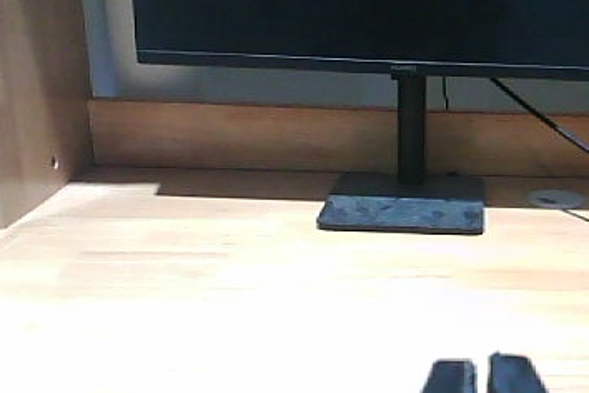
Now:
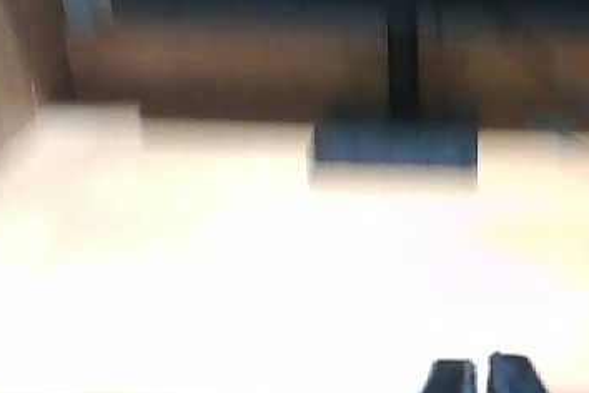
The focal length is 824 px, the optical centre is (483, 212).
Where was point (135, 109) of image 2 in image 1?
[152, 177]
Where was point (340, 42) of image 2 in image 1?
[351, 115]
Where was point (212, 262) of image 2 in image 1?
[223, 298]
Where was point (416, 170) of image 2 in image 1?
[424, 226]
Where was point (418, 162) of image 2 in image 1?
[426, 218]
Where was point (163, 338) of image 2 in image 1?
[173, 361]
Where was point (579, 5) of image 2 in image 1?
[580, 66]
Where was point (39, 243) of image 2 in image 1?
[53, 283]
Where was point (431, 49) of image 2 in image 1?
[439, 121]
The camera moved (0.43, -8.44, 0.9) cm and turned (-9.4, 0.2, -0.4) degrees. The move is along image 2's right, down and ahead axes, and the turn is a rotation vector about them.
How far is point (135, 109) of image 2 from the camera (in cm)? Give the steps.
Match in image 1: (152, 177)
Lens distortion: small
Corrected for the turn = (152, 177) rotated by (9.4, -0.2, 0.4) degrees = (142, 37)
Shift in y = 37 - 109 = -72 px
Pixels from centre = 37 - 212 = -175 px
Depth = (focal length × move down - pixels from centre × move ahead) / shift = (824 × (-8.44) - (-175) × 0.9) / (-72) = (-6954.56 - (-157.5)) / (-72) = -6797.06 / (-72) = 94.4 cm
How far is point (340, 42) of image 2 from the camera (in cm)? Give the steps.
Match in image 1: (351, 115)
Lens distortion: small
Corrected for the turn = (351, 115) rotated by (9.4, -0.2, 0.4) degrees = (345, -27)
Shift in y = -27 - 42 = -69 px
Pixels from centre = -27 - 212 = -239 px
Depth = (focal length × move down - pixels from centre × move ahead) / shift = (824 × (-8.44) - (-239) × 0.9) / (-69) = (-6954.56 - (-215.1)) / (-69) = -6739.46 / (-69) = 97.7 cm
